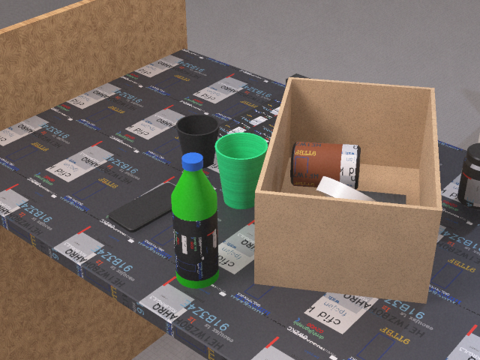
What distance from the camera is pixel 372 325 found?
1.117 m

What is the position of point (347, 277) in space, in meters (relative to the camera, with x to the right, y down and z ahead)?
(0.160, 0.146, 1.155)

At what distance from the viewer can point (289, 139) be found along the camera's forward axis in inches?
58.09

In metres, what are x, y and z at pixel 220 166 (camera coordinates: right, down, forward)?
(-0.034, -0.024, 1.323)

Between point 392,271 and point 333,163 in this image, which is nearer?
point 392,271

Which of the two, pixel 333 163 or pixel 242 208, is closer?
pixel 333 163

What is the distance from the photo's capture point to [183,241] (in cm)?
114.0

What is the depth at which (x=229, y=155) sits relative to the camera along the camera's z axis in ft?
4.501

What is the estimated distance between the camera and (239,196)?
1339mm

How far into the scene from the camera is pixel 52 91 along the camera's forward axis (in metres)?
1.663

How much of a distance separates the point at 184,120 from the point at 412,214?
1.817 feet

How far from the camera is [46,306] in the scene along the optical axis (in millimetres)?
1891

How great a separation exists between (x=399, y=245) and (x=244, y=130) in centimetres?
55.0

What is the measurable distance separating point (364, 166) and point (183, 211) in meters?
0.486

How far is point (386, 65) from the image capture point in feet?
12.834

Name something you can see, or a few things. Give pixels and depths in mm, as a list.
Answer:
- phone (144, 208): 1348 mm

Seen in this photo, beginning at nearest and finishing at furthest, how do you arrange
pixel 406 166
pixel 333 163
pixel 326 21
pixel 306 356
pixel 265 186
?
pixel 306 356
pixel 265 186
pixel 333 163
pixel 406 166
pixel 326 21

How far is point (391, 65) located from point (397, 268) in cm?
292.0
